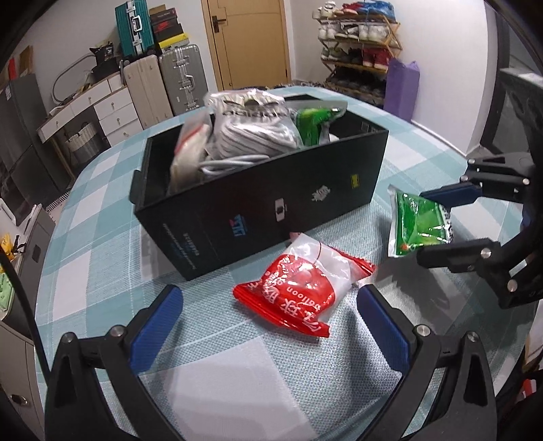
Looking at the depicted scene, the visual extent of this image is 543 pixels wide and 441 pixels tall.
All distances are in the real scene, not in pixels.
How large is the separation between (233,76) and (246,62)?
219mm

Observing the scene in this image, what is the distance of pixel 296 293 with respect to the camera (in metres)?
0.108

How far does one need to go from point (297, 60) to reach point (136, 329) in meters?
2.771

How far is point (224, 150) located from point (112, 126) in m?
1.905

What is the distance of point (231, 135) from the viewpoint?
0.382ft

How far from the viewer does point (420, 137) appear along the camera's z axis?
272 mm

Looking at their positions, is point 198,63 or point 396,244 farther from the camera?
point 198,63

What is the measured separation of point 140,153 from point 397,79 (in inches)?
55.18

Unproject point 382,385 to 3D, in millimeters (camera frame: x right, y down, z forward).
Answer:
(66, 95, 82)

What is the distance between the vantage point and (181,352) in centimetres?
10.8

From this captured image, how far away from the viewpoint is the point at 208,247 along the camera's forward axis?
0.128m

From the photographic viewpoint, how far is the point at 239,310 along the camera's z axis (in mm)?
127

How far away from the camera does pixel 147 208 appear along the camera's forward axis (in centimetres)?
9.1

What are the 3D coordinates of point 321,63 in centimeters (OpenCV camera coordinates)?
(54.1, -169.8, 165.3)

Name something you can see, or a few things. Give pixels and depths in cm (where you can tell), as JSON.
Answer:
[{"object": "round table", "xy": [102, 237], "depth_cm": 18.3}, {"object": "shoe rack", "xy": [360, 51]}, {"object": "green packet", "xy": [314, 124], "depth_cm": 14.2}, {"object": "black open box", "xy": [272, 204], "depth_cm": 12.7}]

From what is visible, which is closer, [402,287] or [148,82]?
[402,287]

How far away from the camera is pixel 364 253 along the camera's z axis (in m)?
0.146

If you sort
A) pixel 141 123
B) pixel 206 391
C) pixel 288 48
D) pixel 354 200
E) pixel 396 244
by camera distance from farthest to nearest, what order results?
pixel 288 48, pixel 141 123, pixel 354 200, pixel 396 244, pixel 206 391
